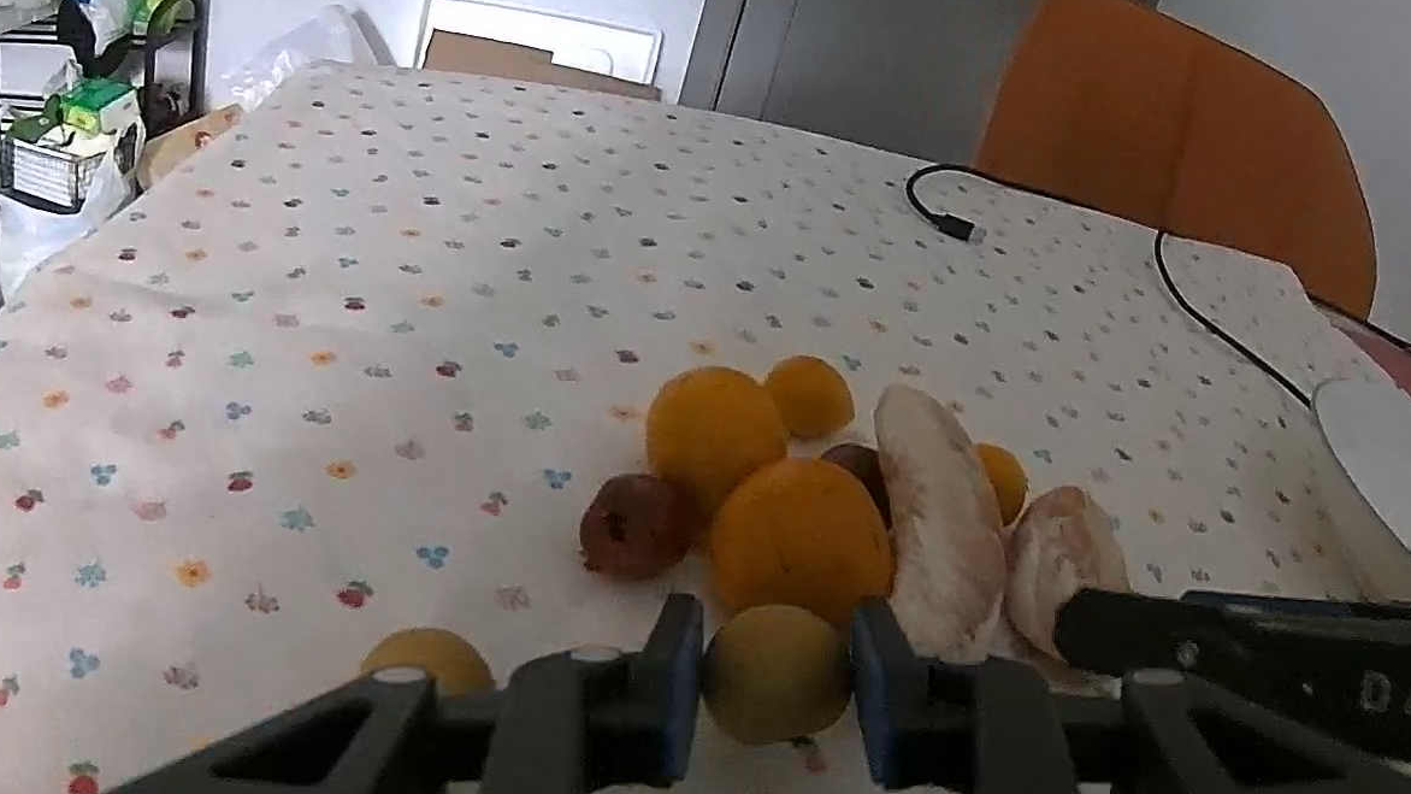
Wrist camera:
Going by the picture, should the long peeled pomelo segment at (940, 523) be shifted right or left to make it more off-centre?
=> right
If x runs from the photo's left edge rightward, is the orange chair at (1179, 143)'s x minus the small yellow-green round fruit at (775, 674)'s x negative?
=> no
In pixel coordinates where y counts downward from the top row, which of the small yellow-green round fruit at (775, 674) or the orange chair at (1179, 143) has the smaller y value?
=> the orange chair
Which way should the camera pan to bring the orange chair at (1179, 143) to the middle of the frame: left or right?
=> right
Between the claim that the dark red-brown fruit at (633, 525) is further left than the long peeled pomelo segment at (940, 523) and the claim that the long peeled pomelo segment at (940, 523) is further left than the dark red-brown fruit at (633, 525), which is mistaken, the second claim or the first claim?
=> the second claim
